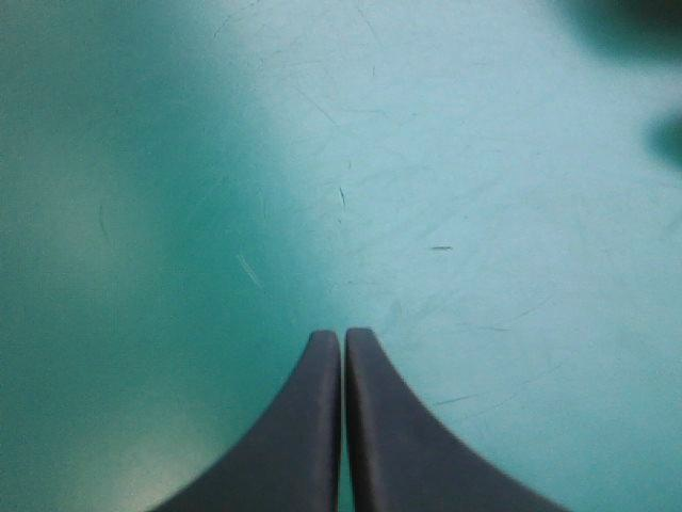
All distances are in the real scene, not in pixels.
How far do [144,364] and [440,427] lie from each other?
0.179 meters

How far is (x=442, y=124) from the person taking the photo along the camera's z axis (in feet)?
0.817

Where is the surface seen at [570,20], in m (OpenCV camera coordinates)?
(0.115, -0.102, 0.261)

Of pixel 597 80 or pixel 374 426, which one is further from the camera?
pixel 597 80

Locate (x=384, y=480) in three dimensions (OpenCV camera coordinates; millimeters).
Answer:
(6, 30, 64)

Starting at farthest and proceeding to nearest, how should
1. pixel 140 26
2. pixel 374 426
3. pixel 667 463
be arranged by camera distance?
pixel 140 26, pixel 667 463, pixel 374 426

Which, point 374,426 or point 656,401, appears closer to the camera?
point 374,426

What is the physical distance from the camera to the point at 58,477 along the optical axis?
214 millimetres

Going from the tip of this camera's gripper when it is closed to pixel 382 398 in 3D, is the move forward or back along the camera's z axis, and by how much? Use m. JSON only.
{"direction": "back", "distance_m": 0.034}

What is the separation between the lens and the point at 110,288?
0.777 feet

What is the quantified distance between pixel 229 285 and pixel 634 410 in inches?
6.72

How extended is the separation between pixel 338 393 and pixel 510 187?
16.8 centimetres

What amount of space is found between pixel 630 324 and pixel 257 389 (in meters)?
0.154

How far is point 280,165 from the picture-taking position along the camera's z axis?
0.817 feet

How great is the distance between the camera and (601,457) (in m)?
0.202

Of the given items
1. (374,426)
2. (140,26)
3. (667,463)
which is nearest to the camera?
(374,426)

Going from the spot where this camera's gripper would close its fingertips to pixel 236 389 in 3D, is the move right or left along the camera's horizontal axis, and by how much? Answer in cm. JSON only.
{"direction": "left", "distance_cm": 4.3}

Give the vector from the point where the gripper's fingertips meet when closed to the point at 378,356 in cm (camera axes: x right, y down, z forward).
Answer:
(0.6, -0.7, -1.9)

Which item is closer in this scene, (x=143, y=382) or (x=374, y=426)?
(x=374, y=426)

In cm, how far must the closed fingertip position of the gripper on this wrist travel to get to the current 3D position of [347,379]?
2.2

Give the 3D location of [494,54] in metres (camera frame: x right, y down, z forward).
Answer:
(0.077, -0.085, 0.259)

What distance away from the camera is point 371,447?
0.073 meters

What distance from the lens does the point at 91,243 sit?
0.801 feet

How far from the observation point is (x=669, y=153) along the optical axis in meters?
0.236

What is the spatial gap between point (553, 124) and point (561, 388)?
11.8cm

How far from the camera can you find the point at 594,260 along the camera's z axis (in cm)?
22.4

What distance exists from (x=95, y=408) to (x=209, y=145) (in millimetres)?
126
